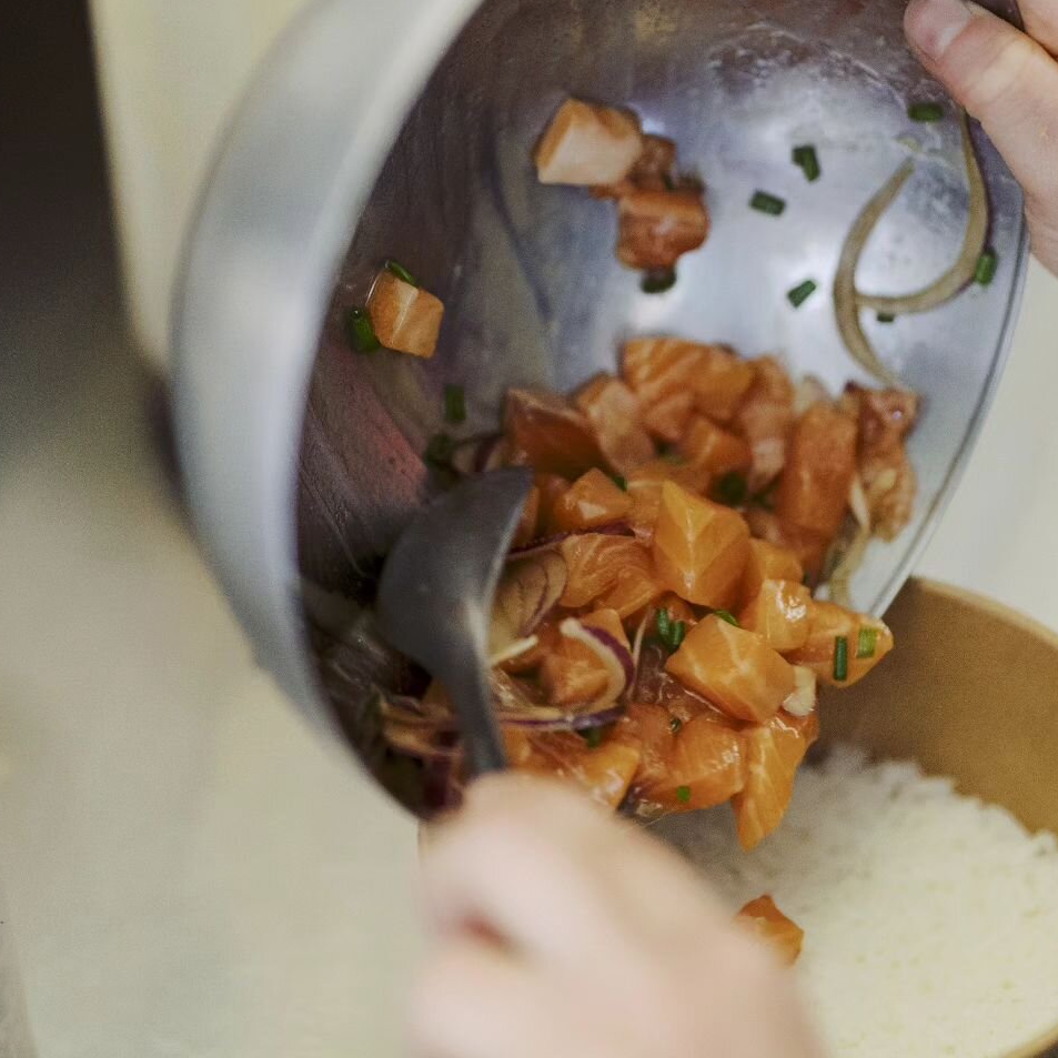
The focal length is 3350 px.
(1) Are the camera and the raw salmon piece @ (817, 481) separated by more than 30 cm?
Solution: yes
(2) how far between the stainless steel mixing bowl @ (519, 262) and the metal spoon @ (455, 598)
Solution: approx. 10.1 cm
(3) Tell me how far into the scene the metal spoon @ (455, 598) sits, measured from the camera.
Solution: approx. 69.3 cm
(4) How far away from the viewer does the stainless steel mixing bowl @ (519, 262) sit?
Solution: approx. 76.5 cm
(5) Who is nearer to the camera, point (656, 600) or point (372, 57)?
Solution: point (372, 57)
(6) Is it point (228, 234) or point (672, 64) that's farther from the camera?
Solution: point (672, 64)
